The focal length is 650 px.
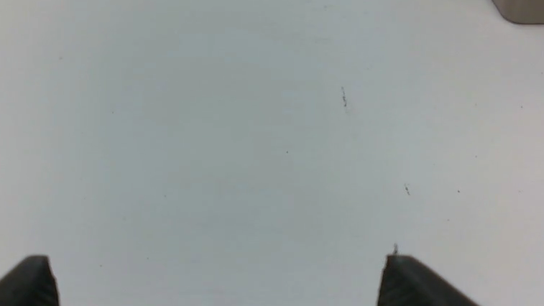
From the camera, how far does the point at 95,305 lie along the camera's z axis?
26.0 centimetres

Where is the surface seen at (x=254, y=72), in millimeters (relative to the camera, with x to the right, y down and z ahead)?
(-10, -47, 377)

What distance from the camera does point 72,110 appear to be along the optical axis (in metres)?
0.342

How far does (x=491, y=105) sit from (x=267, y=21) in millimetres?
143

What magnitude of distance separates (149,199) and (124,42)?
128mm

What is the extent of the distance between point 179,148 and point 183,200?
3.5 centimetres

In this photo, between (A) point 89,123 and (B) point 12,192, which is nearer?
(B) point 12,192

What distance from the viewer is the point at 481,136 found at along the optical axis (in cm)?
35.3

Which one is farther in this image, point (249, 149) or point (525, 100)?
point (525, 100)

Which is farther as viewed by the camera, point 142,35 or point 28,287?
point 142,35

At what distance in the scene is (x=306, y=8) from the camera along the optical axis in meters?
0.429

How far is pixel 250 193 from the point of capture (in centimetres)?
31.1

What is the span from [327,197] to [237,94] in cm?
8.6

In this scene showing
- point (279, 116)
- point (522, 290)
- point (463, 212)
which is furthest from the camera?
point (279, 116)

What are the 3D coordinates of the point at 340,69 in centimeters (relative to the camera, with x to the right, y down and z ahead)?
(4.0, -4.9, 38.6)

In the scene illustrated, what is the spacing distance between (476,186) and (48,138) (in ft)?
0.703

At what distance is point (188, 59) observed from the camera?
38.2cm

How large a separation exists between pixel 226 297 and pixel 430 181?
0.397 ft

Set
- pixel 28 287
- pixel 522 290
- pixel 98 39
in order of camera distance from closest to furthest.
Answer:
pixel 28 287 < pixel 522 290 < pixel 98 39

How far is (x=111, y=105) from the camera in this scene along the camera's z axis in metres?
0.347

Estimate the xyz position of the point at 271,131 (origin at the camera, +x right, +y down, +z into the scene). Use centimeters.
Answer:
(0.0, -1.1, 34.3)

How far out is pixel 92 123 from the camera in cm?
33.6

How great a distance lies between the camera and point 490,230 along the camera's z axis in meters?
0.308
